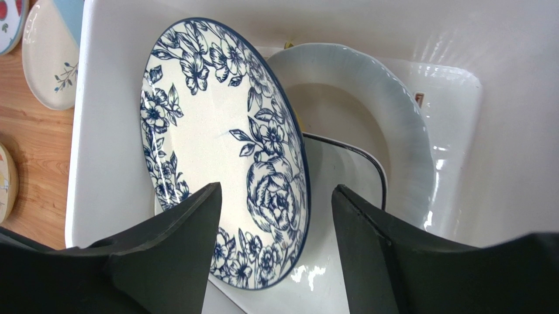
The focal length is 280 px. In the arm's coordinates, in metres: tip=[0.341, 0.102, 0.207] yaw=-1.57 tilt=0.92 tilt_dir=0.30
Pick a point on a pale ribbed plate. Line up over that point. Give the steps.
Pale ribbed plate: pixel (394, 124)
Going straight down, the gripper lands at: (337, 168)
Offset right in the picture ≈ 0.059 m
Offset up in the picture ≈ 0.039 m
Picture right, in the arm's axes = (cos(yaw), sin(yaw)) = (cos(-1.57), sin(-1.57)) = (0.001, -1.000)
Picture up, in the arm's axes = (-sin(yaw), cos(yaw)) = (1.000, 0.001)
Move = offset right * picture right + offset up * picture up = 0.059 * (0.001, -1.000) + 0.039 * (1.000, 0.001) = (0.039, -0.059) m
Target = tip + move = (0.341, 0.102) + (0.039, -0.059) = (0.380, 0.043) m
Length of the move = sqrt(0.039^2 + (-0.059)^2) = 0.071 m
Already lined up (within 0.02 m)? 0.071 >= 0.02, so no
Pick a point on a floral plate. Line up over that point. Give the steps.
Floral plate: pixel (223, 150)
Going straight down, the gripper lands at: (337, 168)
Offset right in the picture ≈ -0.068 m
Offset up in the picture ≈ 0.021 m
Picture right, in the arm's axes = (cos(yaw), sin(yaw)) = (cos(-1.57), sin(-1.57)) = (0.001, -1.000)
Picture up, in the arm's axes = (-sin(yaw), cos(yaw)) = (1.000, 0.001)
Move = offset right * picture right + offset up * picture up = -0.068 * (0.001, -1.000) + 0.021 * (1.000, 0.001) = (0.021, 0.068) m
Target = tip + move = (0.341, 0.102) + (0.021, 0.068) = (0.362, 0.170) m
Length of the move = sqrt(0.021^2 + 0.068^2) = 0.071 m
Already lined up (within 0.02 m)? 0.071 >= 0.02, so no
